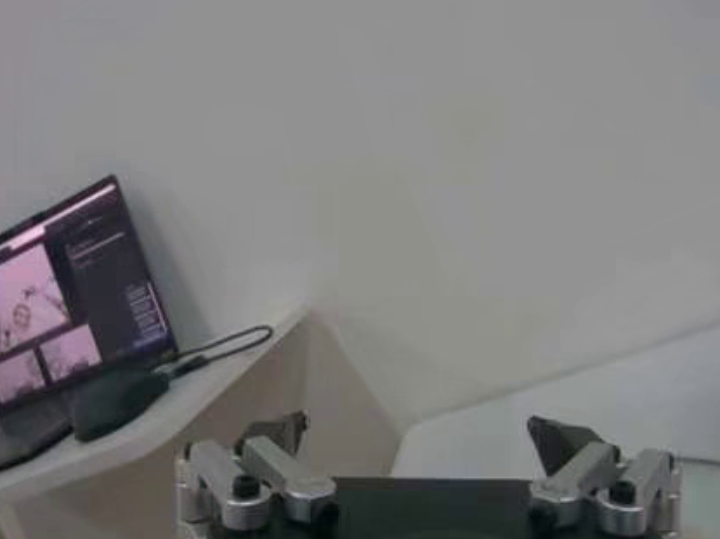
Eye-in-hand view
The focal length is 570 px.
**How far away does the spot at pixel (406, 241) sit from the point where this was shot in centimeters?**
~70.0 centimeters.

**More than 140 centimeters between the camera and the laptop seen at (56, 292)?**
No.

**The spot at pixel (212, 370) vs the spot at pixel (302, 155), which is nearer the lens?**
The spot at pixel (212, 370).

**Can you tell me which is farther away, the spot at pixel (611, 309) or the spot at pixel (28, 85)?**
The spot at pixel (28, 85).

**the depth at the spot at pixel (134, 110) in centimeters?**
~75.9 centimeters.

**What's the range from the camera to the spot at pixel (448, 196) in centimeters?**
~67.3 centimeters.

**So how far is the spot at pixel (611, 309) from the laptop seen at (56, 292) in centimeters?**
~73.4 centimeters.

